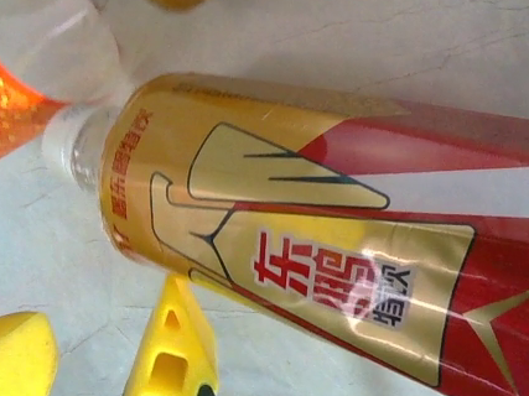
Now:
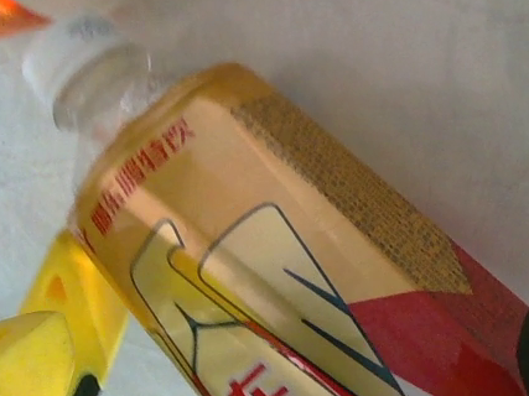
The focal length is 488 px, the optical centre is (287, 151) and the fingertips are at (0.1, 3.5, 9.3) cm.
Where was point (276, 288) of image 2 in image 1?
[244, 170]
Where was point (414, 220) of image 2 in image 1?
[349, 96]
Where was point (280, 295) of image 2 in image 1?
[248, 173]
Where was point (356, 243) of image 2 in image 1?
[290, 115]
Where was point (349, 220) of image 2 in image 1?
[281, 105]
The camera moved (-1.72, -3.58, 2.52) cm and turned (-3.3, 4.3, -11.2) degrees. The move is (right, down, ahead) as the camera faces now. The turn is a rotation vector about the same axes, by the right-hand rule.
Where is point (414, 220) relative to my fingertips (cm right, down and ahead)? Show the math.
Match in image 1: (349, 96)
Lens distortion: small
Corrected for the turn = (349, 96) rotated by (3.3, -4.3, 11.2) degrees = (325, 78)
Disparity in y = 78 - 220 = -142 px
Pixels from centre = 78 - 151 = -73 px
Depth = (focal length * move down - pixels from centre * move ahead) / disparity = (488 * (-3.58) - (-73) * 2.52) / (-142) = (-1747.04 - (-183.96)) / (-142) = -1563.08 / (-142) = 11.0 cm
Right of the camera = (x - centre x) * depth / focal length = (414 - 287) * 11.0 / 488 = 2.9 cm
Down from the camera = (y - centre y) * depth / focal length = (220 - 151) * 11.0 / 488 = 1.6 cm
Offset = (right, down, depth) - fingertips = (2.9, 1.6, 11.0) - (0.1, 3.5, 9.3) = (2.8, -1.9, 1.7) cm
Between the fingers? no
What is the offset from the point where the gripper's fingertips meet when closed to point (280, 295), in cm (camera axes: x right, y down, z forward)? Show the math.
Match in image 1: (248, 173)
Lens distortion: small
Corrected for the turn = (248, 173) rotated by (3.3, -4.3, 11.2) degrees = (210, 133)
Disparity in y = 133 - 295 = -162 px
Pixels from centre = 133 - 151 = -18 px
Depth = (focal length * move down - pixels from centre * move ahead) / disparity = (488 * (-3.58) - (-18) * 2.52) / (-162) = (-1747.04 - (-45.36)) / (-162) = -1701.68 / (-162) = 10.5 cm
Right of the camera = (x - centre x) * depth / focal length = (280 - 287) * 10.5 / 488 = -0.2 cm
Down from the camera = (y - centre y) * depth / focal length = (295 - 151) * 10.5 / 488 = 3.1 cm
Offset = (right, down, depth) - fingertips = (-0.2, 3.1, 10.5) - (0.1, 3.5, 9.3) = (-0.3, -0.4, 1.2) cm
Between the fingers? maybe
